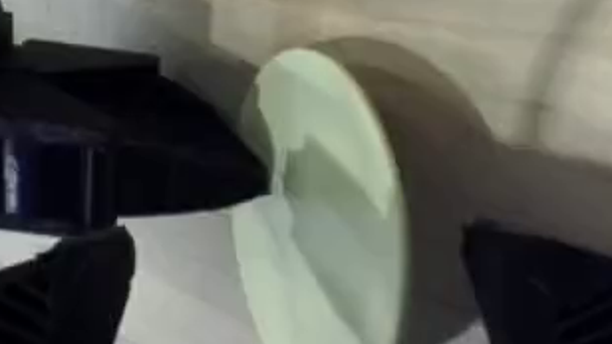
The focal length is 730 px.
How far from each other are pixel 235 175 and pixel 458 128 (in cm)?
7.5

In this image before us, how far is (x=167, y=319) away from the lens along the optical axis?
1.124 feet

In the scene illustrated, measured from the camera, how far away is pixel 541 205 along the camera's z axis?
0.211 metres

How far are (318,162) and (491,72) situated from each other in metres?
0.058

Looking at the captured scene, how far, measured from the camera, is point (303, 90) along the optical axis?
228 millimetres

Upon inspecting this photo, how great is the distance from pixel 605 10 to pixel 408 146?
72mm

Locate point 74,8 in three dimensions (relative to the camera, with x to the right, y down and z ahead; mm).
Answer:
(-103, -72, 321)

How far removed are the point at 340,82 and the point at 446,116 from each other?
3.8cm

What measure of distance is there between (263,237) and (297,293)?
0.099ft

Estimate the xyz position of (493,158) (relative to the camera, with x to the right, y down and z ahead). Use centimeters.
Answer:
(5.6, -0.4, 21.7)

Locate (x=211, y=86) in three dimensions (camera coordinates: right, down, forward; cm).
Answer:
(-3.7, -3.3, 28.2)

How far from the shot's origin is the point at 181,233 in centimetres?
31.8

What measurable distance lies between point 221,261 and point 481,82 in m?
0.142

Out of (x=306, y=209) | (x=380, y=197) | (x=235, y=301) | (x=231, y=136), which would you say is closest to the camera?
(x=380, y=197)

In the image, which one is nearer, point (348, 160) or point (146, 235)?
point (348, 160)

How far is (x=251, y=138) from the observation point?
26.6cm

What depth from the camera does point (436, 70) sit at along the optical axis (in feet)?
0.725

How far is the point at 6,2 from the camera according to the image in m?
0.352

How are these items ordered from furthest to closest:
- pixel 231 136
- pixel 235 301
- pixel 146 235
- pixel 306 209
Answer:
pixel 146 235 → pixel 235 301 → pixel 231 136 → pixel 306 209

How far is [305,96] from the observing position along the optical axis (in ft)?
0.746

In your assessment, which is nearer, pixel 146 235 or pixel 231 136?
pixel 231 136

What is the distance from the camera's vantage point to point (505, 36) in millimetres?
205
